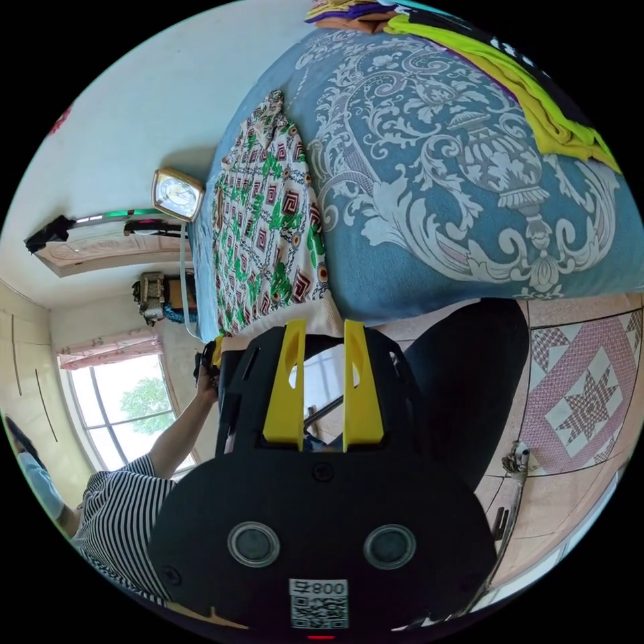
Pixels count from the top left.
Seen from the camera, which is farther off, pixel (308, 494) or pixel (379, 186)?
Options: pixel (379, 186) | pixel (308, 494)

pixel (379, 186)

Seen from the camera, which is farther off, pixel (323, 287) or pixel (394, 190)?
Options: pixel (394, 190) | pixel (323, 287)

pixel (323, 287)

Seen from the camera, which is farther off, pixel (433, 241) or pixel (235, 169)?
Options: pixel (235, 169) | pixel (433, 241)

pixel (235, 169)

